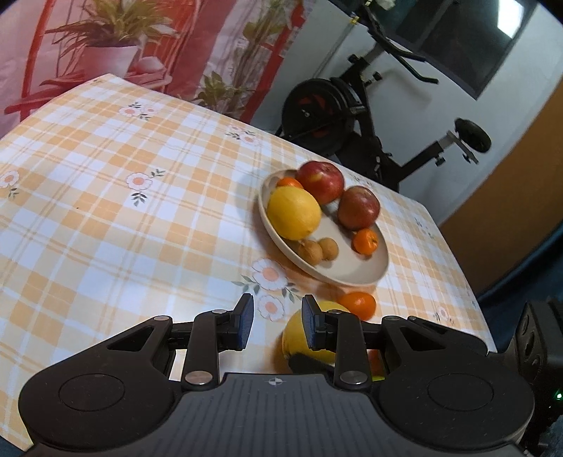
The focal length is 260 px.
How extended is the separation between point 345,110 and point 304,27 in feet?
1.903

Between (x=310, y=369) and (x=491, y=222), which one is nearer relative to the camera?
(x=310, y=369)

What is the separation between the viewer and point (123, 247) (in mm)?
205

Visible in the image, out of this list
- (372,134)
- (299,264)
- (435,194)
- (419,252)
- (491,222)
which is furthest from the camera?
(435,194)

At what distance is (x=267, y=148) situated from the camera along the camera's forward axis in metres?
0.442

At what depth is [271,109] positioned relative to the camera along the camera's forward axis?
1.514 meters

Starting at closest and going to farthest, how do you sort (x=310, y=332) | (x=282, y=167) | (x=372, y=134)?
(x=310, y=332)
(x=282, y=167)
(x=372, y=134)

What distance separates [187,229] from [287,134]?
139.8 centimetres

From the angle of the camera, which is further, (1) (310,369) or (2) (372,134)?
(2) (372,134)

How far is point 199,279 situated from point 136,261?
0.059 metres

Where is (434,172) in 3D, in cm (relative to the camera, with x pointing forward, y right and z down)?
(123.6, 88.2, -36.6)

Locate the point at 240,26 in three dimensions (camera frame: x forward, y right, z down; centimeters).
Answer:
(60.3, -10.5, -64.6)

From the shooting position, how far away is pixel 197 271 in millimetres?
227

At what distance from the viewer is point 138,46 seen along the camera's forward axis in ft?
1.401

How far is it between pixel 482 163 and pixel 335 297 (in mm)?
1364

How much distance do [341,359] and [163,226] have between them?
219 millimetres

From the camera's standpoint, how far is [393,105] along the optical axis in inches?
50.25

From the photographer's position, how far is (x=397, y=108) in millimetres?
1265

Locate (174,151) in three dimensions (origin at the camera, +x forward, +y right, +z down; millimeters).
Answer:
(323, -136, -117)

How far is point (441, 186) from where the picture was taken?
1.229 m

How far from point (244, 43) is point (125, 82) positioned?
46.3 cm

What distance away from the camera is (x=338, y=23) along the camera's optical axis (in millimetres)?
1178

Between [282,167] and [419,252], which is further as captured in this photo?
[419,252]
